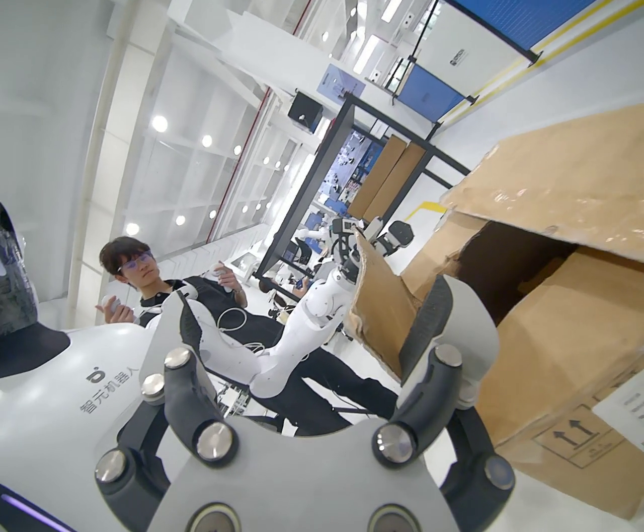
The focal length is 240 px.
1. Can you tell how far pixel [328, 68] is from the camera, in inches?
Pixel [328, 68] is at a depth of 133.9 inches.
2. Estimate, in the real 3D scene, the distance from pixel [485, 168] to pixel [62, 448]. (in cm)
The 3D distance between pixel [485, 168] and pixel [62, 448] comes to 58.9 centimeters.
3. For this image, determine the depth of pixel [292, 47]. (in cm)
The camera is separated from pixel [292, 47] by 336.7 centimeters.
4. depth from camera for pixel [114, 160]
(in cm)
The camera sees pixel [114, 160] at a depth of 303.3 centimeters.
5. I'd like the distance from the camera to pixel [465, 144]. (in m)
Pixel [465, 144] sits 2.301 meters from the camera.
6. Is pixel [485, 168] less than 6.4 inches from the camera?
no
